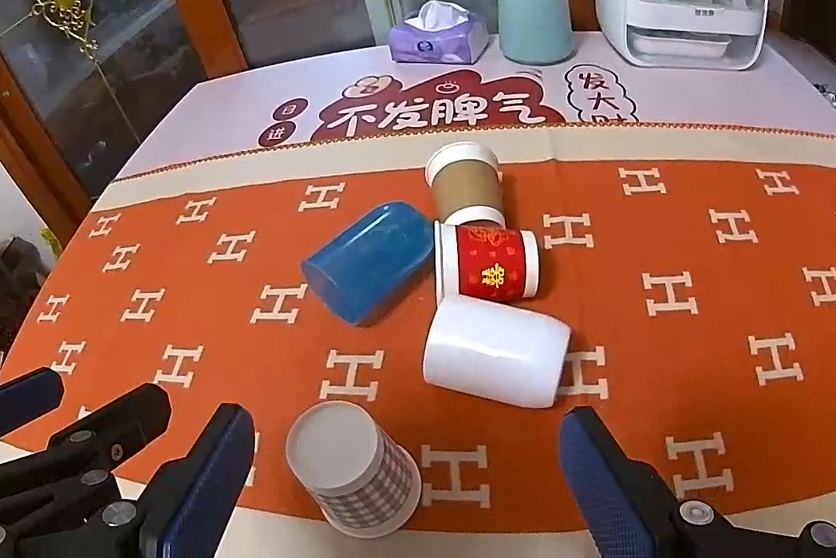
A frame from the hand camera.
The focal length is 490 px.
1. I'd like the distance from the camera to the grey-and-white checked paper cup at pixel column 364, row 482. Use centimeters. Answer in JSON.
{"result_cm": 25.6}
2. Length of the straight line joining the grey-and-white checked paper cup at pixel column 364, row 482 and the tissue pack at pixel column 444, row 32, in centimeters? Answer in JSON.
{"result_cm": 67.4}
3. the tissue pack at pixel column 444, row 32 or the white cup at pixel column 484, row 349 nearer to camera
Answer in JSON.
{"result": "white cup"}
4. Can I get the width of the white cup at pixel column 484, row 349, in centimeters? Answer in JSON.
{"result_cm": 6.6}
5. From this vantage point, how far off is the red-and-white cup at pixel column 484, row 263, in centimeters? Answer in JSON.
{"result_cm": 37.0}
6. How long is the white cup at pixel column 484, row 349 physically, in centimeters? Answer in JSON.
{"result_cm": 9.3}
